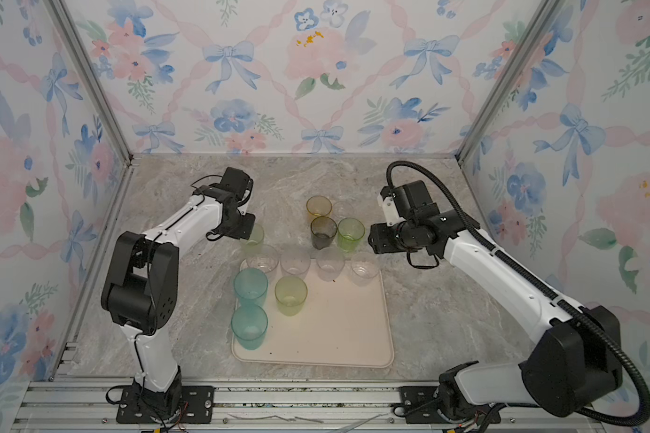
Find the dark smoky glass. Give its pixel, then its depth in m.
(324, 228), 1.008 m
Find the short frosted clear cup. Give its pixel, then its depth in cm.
(330, 263), 97.1 cm
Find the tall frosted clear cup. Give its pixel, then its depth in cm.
(295, 259), 93.6 cm
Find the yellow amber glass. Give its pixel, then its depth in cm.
(318, 205), 102.5 cm
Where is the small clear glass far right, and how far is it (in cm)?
(364, 266), 94.7 cm
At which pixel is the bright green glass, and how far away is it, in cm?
(348, 231), 104.4 cm
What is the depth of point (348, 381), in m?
0.804
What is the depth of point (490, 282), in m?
0.515
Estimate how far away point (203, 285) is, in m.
0.935
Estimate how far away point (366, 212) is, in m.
1.102
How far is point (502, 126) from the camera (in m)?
1.082
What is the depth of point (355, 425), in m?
0.735
